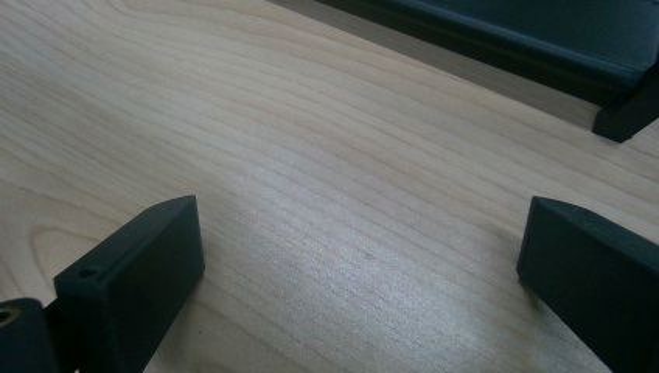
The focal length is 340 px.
[INFO] measured depth of pixel (308, 134) (centimetres): 12.7
[INFO] range to pixel (498, 333) (centimetres): 9.6
[INFO] more remote of pixel (149, 289) and pixel (229, 275): pixel (229, 275)
